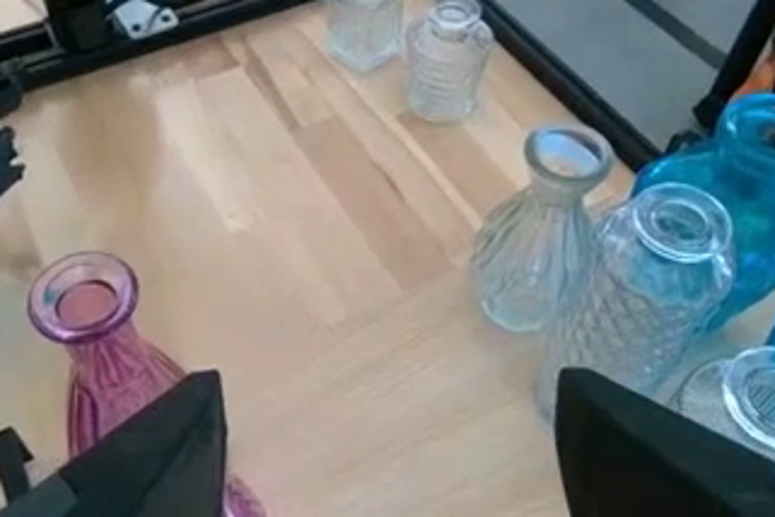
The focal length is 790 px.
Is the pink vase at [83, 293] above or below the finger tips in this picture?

above

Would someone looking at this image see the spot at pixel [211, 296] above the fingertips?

yes

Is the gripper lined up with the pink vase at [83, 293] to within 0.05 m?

no

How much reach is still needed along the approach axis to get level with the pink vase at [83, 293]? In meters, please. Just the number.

0.137

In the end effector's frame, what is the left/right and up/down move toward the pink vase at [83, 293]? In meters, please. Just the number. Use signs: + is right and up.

[-0.088, -0.039]

